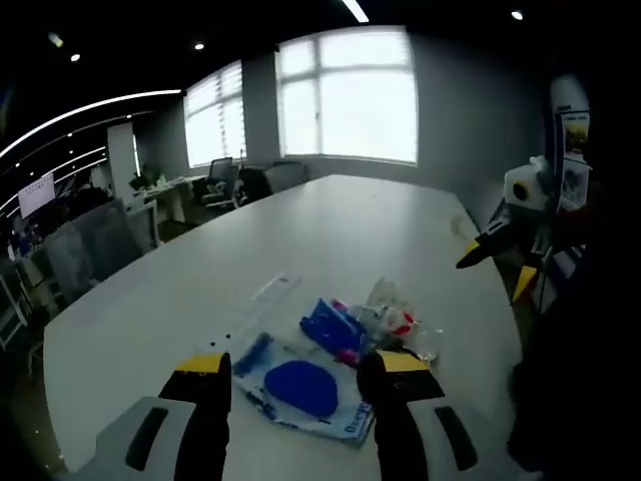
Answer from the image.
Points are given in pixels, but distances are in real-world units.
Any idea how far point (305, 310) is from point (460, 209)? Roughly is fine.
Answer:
Looks like 1000 millimeters.
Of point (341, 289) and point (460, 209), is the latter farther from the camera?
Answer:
Yes
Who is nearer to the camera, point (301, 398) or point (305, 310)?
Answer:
It looks like point (301, 398) is nearer.
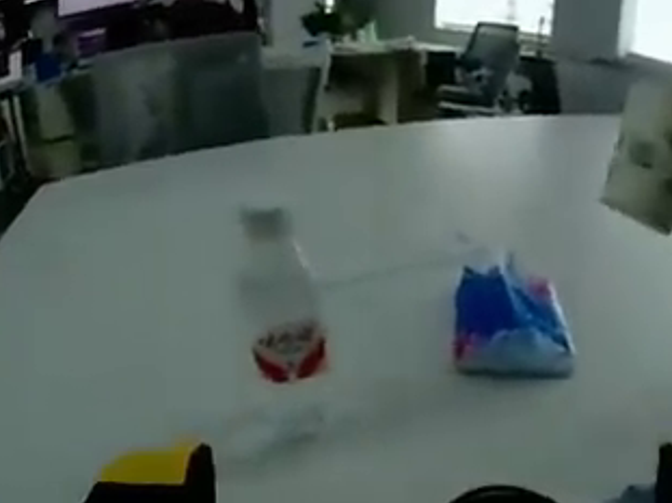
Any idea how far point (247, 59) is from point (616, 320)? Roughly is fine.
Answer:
Looks like 1009 millimeters.
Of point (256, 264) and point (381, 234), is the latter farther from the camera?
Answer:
Yes
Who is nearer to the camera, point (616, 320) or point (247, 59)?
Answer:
It looks like point (616, 320) is nearer.
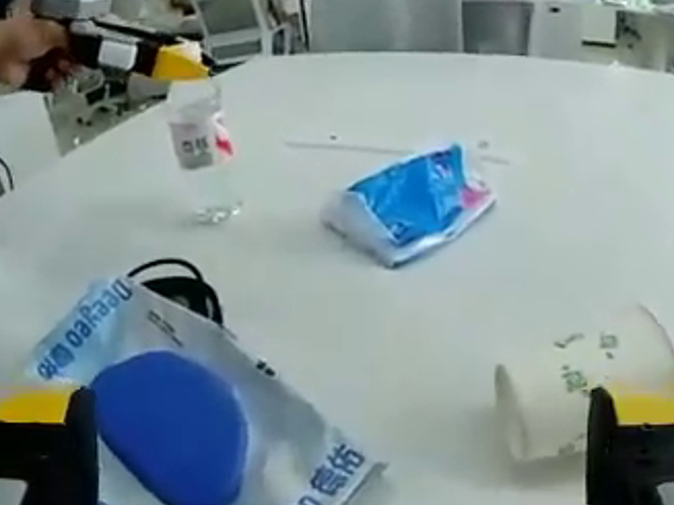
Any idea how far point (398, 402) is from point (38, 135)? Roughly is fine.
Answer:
Looks like 2294 millimeters.
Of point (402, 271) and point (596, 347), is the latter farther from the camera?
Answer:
No
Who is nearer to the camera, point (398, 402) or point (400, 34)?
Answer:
It looks like point (398, 402) is nearer.
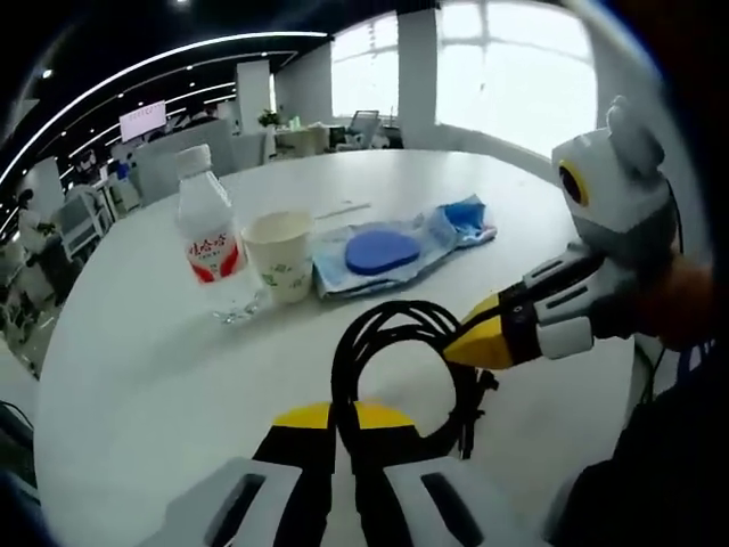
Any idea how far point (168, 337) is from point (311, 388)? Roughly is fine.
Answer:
Looks like 200 millimeters.
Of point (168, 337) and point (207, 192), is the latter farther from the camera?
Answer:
No
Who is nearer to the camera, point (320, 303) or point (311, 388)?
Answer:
It looks like point (311, 388) is nearer.
